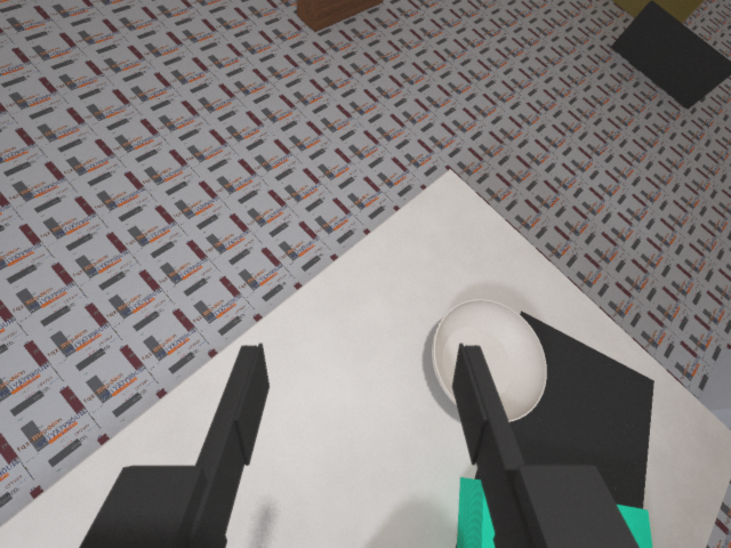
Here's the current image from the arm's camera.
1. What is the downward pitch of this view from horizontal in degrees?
63 degrees
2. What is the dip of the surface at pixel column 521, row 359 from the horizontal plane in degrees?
44 degrees
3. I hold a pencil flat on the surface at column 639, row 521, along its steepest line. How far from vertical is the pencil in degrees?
90 degrees
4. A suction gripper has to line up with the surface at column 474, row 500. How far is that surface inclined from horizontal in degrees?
90 degrees
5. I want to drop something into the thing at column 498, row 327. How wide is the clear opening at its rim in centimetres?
15.5 cm
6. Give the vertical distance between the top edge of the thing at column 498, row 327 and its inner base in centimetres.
3.9 cm
